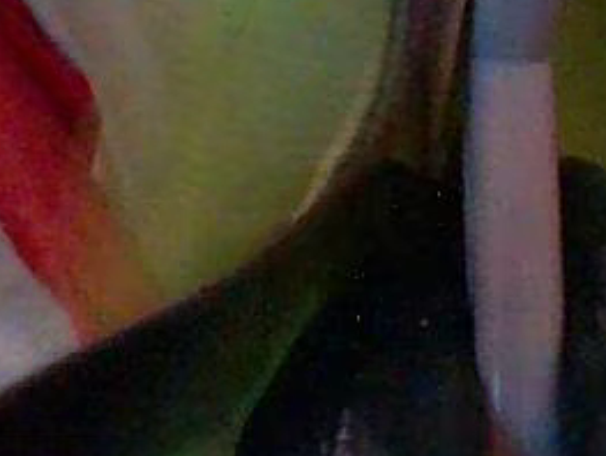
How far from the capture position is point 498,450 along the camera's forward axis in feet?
0.21

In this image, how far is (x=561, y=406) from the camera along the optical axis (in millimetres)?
63

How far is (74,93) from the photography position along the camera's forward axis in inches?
20.96

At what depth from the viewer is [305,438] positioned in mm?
63

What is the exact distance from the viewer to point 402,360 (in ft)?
0.21

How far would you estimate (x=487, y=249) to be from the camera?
6.7 centimetres

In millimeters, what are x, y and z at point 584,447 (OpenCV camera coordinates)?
(18, 14, 59)

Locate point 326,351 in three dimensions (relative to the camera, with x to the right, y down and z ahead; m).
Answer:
(0.002, 0.009, 0.069)

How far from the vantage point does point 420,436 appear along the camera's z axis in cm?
5.9

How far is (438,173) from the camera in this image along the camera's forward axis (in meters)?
0.08

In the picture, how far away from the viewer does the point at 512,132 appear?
68 mm

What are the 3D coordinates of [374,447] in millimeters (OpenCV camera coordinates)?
(5, 14, 59)
